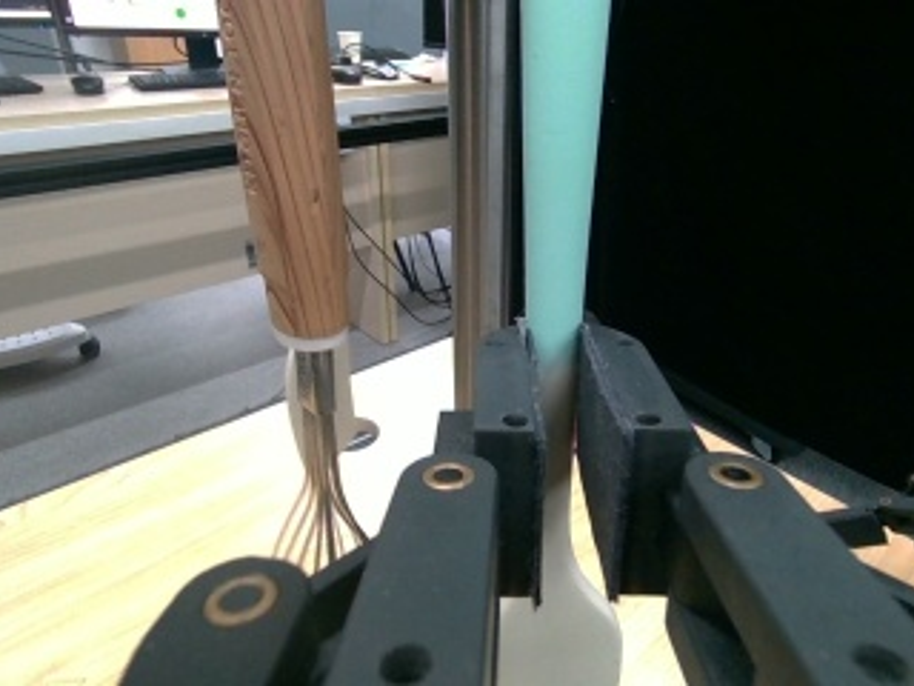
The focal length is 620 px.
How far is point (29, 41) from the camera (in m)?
1.565
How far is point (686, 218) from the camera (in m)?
1.288
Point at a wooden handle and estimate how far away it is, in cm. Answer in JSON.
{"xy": [275, 47], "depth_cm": 10.5}
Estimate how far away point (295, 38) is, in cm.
10.6
